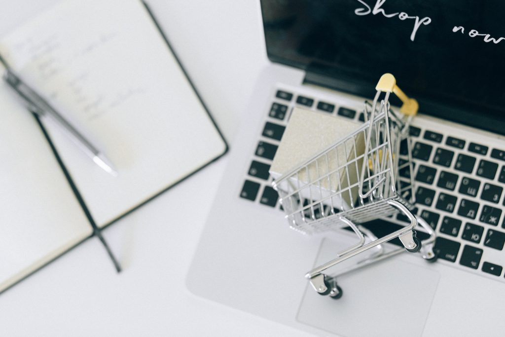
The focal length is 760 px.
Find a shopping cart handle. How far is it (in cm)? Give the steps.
Pixel: (393, 88)
Opposite edges: (380, 77), (416, 113)
Apparent size = √((416 - 380)² + (113 - 77)²) = 51 px
Physical size ≈ 2.6 cm
Depth = focal length · physical size / apparent size = 760 · 2.6 / 51 = 38.7 cm
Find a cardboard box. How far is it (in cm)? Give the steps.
Pixel: (324, 166)
Opposite edges: (294, 109), (348, 208)
Apparent size = √((348 - 294)² + (208 - 109)²) = 113 px
Physical size ≈ 5.7 cm
Depth = focal length · physical size / apparent size = 760 · 5.7 / 113 = 38.3 cm
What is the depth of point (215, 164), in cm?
47.4
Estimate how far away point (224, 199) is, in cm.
44.4
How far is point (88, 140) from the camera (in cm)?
47.0
